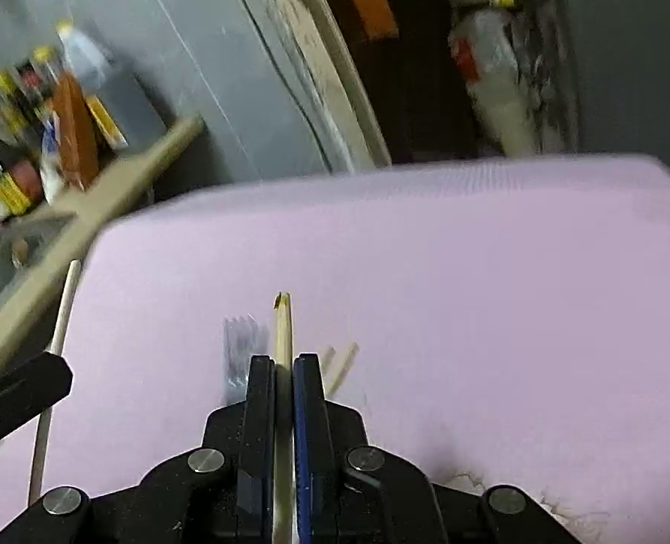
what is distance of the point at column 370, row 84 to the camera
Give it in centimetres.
66.6
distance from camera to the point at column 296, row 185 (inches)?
15.7
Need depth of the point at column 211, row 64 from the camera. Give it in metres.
0.622
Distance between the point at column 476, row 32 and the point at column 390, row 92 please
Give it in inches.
32.3
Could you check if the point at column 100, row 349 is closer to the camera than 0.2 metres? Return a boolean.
false
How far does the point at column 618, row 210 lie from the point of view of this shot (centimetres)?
24.1
